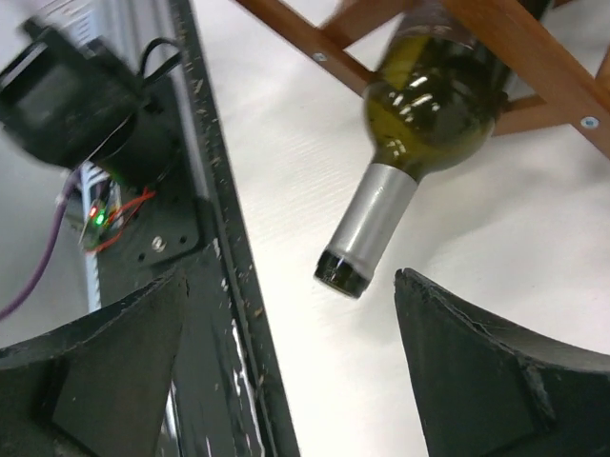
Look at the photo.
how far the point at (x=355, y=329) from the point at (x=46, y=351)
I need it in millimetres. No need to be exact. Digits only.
229
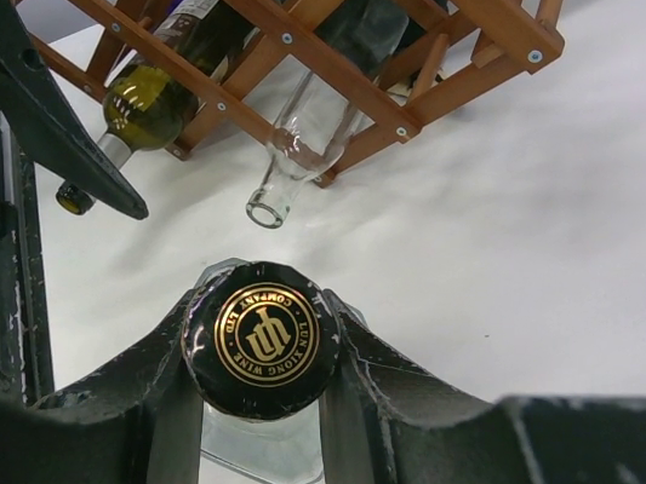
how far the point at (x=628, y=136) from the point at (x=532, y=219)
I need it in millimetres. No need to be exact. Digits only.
123
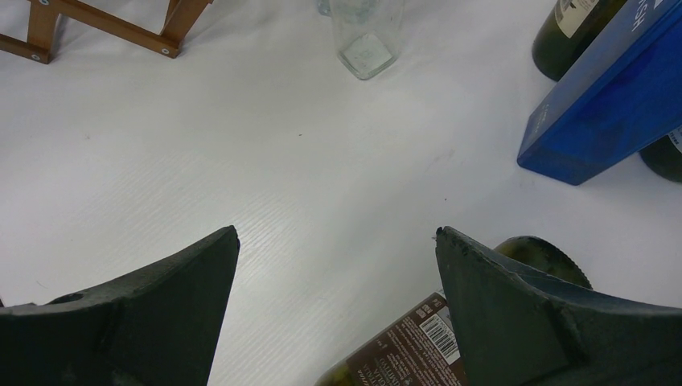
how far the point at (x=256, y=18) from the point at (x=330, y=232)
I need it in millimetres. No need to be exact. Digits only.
270
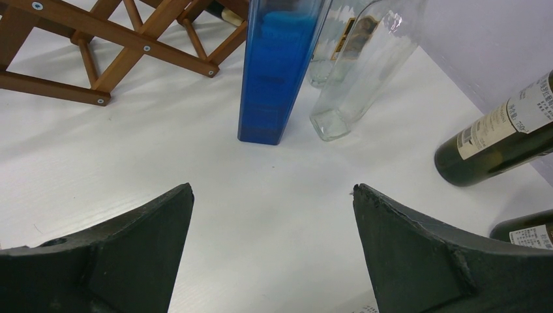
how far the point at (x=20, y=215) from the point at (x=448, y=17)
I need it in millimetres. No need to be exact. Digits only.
699
